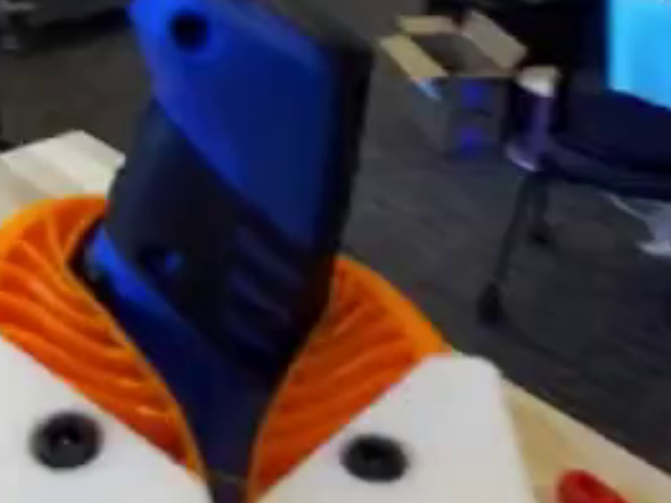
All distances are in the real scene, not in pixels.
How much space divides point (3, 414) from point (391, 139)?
3.329m

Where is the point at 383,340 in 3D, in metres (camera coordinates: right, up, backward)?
(0.008, -0.015, -0.166)

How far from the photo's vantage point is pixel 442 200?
9.897ft

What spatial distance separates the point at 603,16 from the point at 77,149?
4.288 feet

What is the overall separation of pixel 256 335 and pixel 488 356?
86.61 inches

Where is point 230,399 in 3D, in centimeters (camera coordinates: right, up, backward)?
(-2.0, -2.7, -17.4)

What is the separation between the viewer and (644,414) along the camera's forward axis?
220.9 centimetres

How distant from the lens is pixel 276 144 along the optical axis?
16.7cm

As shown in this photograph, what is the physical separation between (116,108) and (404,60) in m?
1.100

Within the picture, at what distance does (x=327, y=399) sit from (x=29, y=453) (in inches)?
1.95

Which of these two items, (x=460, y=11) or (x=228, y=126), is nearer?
(x=228, y=126)

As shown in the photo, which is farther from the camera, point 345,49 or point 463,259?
point 463,259

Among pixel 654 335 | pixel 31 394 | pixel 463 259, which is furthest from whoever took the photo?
pixel 463 259

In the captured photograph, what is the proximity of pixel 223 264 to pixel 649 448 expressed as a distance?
6.907ft

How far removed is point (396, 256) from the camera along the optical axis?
268.8cm

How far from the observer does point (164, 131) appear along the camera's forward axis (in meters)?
0.168

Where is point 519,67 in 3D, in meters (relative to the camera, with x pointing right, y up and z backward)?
(0.637, 0.650, -3.360)

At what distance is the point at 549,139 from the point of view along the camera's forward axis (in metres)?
2.338

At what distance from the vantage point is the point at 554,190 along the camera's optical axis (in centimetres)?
313.6

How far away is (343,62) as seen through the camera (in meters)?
0.167

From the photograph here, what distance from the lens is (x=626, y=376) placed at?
232.0cm

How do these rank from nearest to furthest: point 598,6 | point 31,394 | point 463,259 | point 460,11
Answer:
1. point 31,394
2. point 598,6
3. point 463,259
4. point 460,11

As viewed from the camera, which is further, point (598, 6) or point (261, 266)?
point (598, 6)
